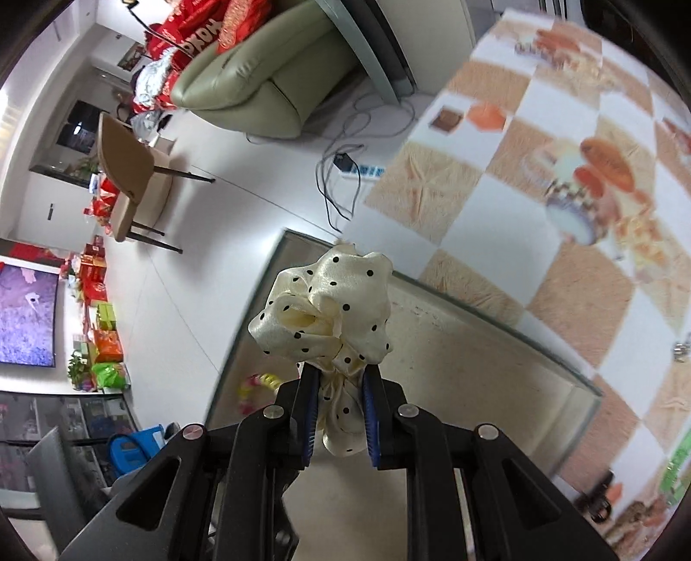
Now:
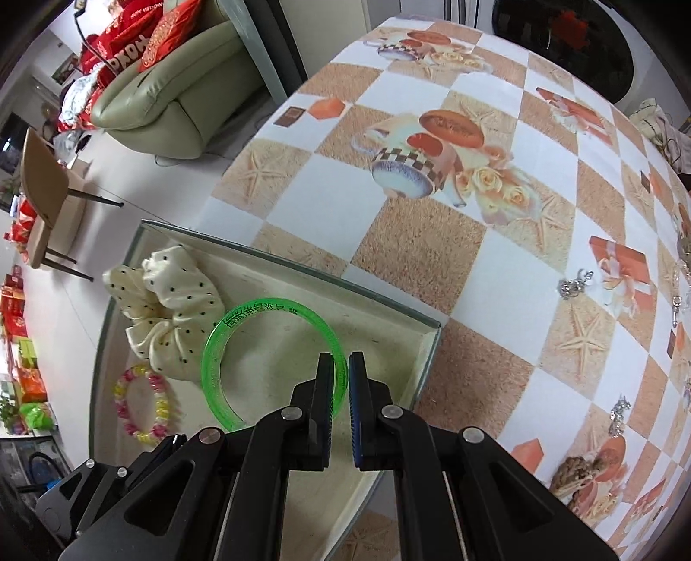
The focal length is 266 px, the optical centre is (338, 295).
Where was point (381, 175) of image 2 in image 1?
[556, 214]
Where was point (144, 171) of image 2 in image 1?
[236, 148]
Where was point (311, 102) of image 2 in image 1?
[466, 106]
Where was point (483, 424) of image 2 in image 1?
[592, 467]
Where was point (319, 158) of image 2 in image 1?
[491, 179]
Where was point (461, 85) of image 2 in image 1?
[607, 109]
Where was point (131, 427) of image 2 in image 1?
hidden
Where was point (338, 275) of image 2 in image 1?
[515, 321]
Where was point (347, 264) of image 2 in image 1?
[523, 310]
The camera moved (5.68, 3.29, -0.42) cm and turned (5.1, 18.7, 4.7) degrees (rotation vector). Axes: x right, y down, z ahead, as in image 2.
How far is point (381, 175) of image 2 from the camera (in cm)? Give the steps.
Same point in image 1: (556, 214)
Lens distortion: too large to triangulate
Depth ≈ 16.5 cm
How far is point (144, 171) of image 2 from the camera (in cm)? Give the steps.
Same point in image 1: (236, 148)
Lens distortion: too large to triangulate
Depth ≈ 105.1 cm
